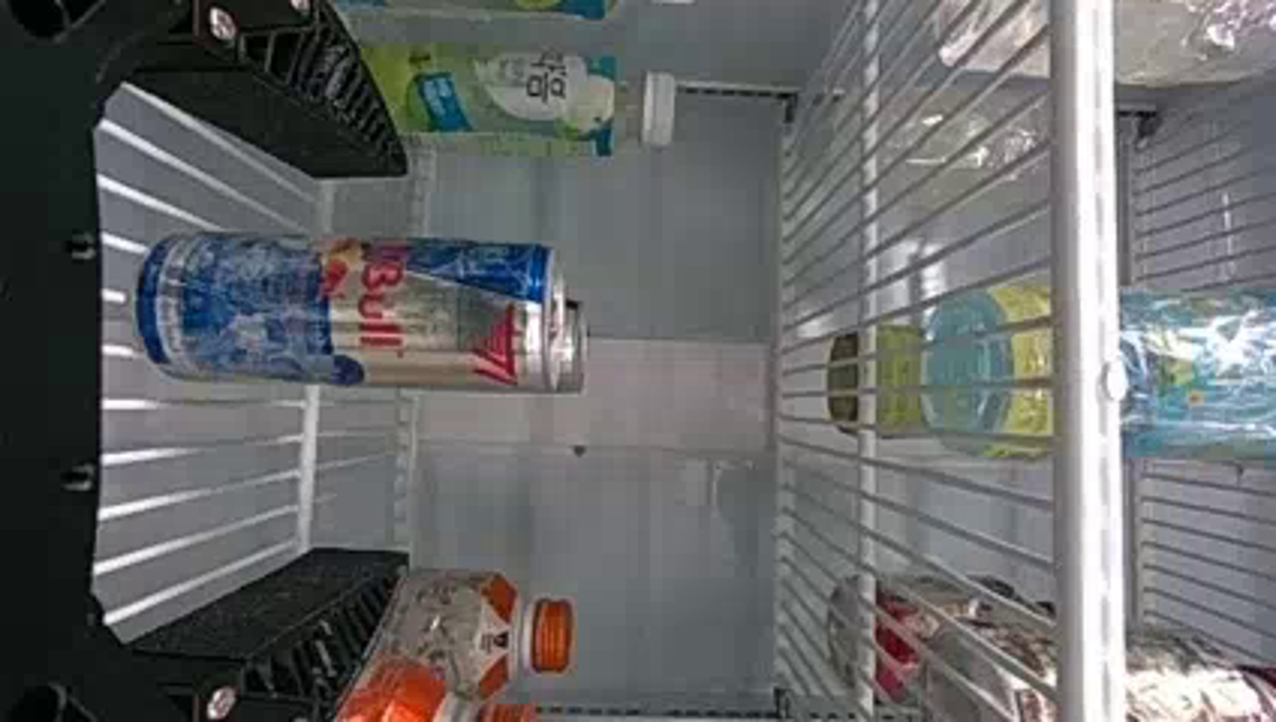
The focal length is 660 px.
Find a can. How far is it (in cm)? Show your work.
Position in the image: (347, 311)
Edges: (347, 384), (353, 240)
Apparent size = sqrt((353 - 347)^2 + (384 - 240)^2) = 144 px
Actual size ≈ 4.8 cm
Distance from the camera = focal length * actual size / apparent size = 660 * 4.8 / 144 = 22.0 cm
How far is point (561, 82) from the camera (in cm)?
34.6
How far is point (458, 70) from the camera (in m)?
0.344
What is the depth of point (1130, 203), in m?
0.508
